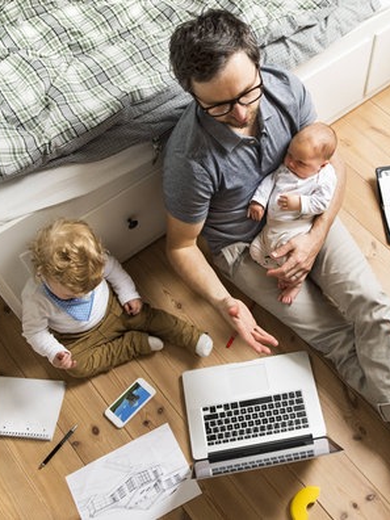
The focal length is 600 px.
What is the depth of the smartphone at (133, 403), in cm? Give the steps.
Opposite edges: (149, 383), (110, 422)
Physical size across the line of sight ≈ 14.2 cm
Size in pixels = √((149 − 110)² + (422 − 383)²) = 55 px
Distance = focal length × physical size ÷ size in pixels = 600 × 14.2 ÷ 55 = 154.9 cm
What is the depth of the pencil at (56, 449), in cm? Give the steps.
Opposite edges: (77, 424), (40, 468)
Physical size across the line of sight ≈ 14.5 cm
Size in pixels = √((77 − 40)² + (468 − 424)²) = 57 px
Distance = focal length × physical size ÷ size in pixels = 600 × 14.5 ÷ 57 = 152.6 cm
